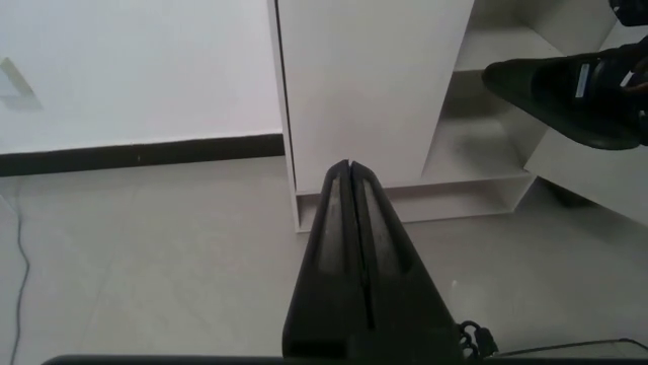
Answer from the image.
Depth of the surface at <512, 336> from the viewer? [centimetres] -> approximately 60.4 cm
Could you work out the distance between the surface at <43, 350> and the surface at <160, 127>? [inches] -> approximately 18.7 in
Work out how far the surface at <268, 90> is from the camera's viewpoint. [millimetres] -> approximately 729 mm
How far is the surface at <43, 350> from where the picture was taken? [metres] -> approximately 0.573 m
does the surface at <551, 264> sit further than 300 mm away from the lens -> yes
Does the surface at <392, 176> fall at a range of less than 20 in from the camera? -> no
